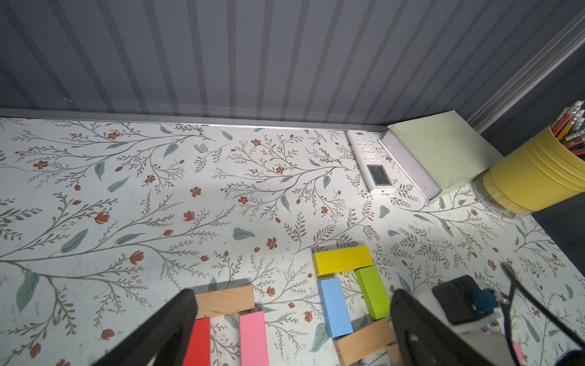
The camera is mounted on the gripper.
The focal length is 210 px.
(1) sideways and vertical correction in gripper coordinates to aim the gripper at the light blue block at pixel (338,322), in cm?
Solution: Right 5.7cm and down 17.2cm
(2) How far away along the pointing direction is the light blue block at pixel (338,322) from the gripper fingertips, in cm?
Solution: 9.1cm
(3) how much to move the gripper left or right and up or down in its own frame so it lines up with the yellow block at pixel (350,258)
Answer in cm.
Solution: Right 8.7cm and down 14.5cm
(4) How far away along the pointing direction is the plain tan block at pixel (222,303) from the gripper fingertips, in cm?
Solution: 9.2cm
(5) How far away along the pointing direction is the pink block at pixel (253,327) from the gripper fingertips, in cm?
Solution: 7.6cm
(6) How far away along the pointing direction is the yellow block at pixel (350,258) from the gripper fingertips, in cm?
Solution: 16.2cm
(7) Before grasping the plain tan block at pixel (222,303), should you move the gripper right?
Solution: No
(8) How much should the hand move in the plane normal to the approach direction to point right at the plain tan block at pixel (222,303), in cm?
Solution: Left 8.1cm and down 13.8cm
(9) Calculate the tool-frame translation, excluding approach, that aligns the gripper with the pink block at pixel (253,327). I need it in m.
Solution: Left 0.044m and down 0.154m
